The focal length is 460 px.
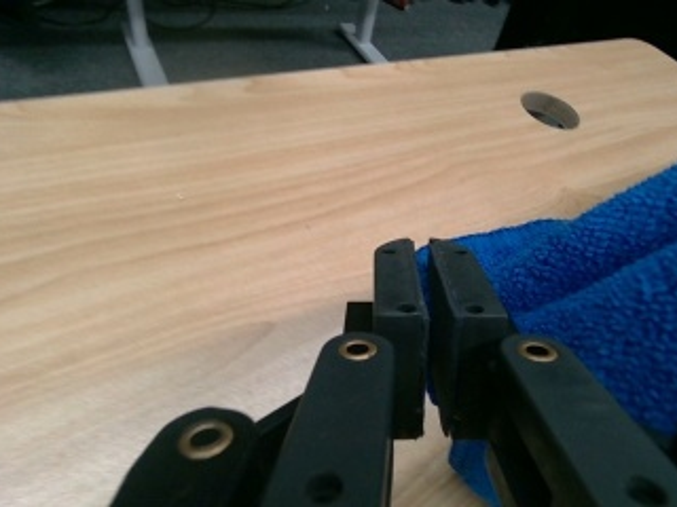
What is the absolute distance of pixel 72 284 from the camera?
0.630ft

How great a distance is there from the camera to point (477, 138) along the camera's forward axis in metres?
0.307

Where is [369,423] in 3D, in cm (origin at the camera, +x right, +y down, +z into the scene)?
(0.4, 2.1, 5.5)

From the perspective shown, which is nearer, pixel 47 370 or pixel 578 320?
pixel 578 320

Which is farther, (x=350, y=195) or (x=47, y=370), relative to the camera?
(x=350, y=195)

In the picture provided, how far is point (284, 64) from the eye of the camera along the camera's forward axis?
1510 mm

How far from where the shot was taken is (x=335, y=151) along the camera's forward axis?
10.73 inches

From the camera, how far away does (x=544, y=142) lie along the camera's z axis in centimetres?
31.8

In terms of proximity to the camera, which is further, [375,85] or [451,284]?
[375,85]

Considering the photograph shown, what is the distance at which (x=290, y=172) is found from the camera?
0.254m

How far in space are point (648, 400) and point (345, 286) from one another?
141 millimetres

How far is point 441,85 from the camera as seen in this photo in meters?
0.343

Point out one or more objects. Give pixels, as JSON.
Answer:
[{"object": "blue cloth", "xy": [667, 294]}]

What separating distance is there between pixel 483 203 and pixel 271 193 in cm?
12.2

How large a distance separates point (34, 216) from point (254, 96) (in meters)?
0.142

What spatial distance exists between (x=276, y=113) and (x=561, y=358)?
252mm

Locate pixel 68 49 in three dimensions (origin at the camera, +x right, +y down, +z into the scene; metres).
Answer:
(-0.756, -0.575, 1.348)

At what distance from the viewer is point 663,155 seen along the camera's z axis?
0.338 meters
